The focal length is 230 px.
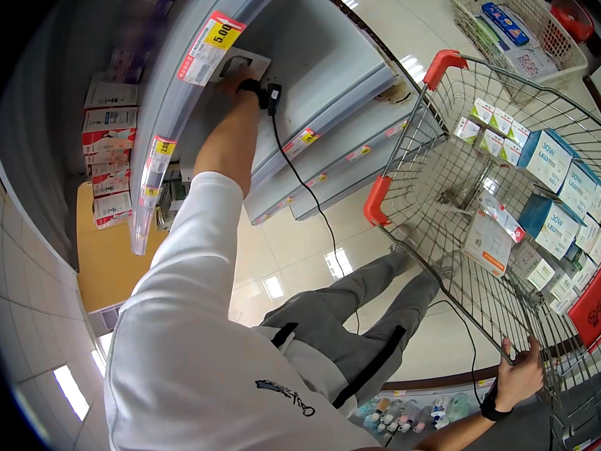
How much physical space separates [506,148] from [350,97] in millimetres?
372

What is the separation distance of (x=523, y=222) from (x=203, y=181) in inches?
26.62

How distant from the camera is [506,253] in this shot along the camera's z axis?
1.335ft

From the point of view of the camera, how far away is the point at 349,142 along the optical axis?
0.72 meters

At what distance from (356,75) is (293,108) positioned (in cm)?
16.4

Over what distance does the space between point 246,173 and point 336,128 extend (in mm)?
509

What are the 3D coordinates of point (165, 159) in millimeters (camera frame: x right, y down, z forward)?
(-224, -106, 321)

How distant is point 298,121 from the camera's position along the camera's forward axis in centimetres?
45.6

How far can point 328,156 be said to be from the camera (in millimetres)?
780

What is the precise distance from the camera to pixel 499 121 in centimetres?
33.0

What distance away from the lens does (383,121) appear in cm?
63.0

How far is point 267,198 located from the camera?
104.6 cm

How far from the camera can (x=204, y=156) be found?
275 mm

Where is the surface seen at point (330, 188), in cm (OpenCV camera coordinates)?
(15.4, -19.0, 116.3)

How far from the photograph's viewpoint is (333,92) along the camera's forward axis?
0.39m

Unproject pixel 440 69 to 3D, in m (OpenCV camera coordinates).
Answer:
(0.227, -0.269, 0.271)
